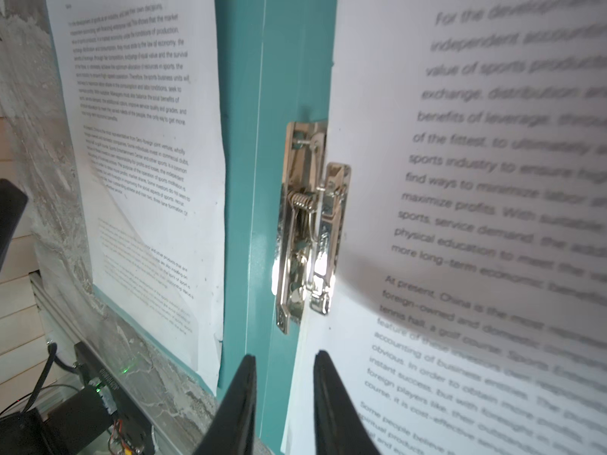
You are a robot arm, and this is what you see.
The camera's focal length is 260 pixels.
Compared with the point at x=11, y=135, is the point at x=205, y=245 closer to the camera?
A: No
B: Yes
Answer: B
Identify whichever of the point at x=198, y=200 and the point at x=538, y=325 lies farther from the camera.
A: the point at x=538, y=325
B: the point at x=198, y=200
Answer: B
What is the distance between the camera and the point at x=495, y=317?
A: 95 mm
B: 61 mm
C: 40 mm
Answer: A
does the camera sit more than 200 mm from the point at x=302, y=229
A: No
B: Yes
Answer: A
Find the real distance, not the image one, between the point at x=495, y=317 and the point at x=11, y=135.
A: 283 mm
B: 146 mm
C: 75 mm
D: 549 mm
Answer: D
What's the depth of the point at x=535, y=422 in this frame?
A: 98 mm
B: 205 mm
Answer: A
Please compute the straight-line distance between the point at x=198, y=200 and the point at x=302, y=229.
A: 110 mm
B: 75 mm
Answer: B
